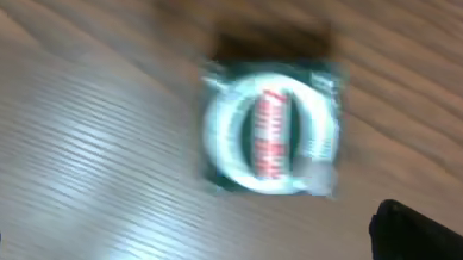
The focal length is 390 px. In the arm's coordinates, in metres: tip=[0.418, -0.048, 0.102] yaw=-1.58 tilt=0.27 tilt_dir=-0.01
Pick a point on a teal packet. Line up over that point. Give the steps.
Teal packet: pixel (271, 99)
Going straight down, the gripper lands at: (180, 112)
Offset right in the image ~ 0.042 m
Offset up in the image ~ 0.012 m
Image right, in the arm's axes = (cos(yaw), sin(yaw)) = (cos(-1.58), sin(-1.58)) = (-0.009, -1.000)
Image up, in the arm's axes = (-sin(yaw), cos(yaw)) = (1.000, -0.009)
Move = offset right * image right + offset up * image up = 0.042 * (-0.009, -1.000) + 0.012 * (1.000, -0.009) = (0.012, -0.042) m
New position = tip + move = (0.418, -0.048) + (0.012, -0.042) = (0.430, -0.090) m
Length of the move = sqrt(0.012**2 + (-0.042)**2) = 0.044 m
Lined up before moving (within 0.02 m)? 0.044 >= 0.02, so no
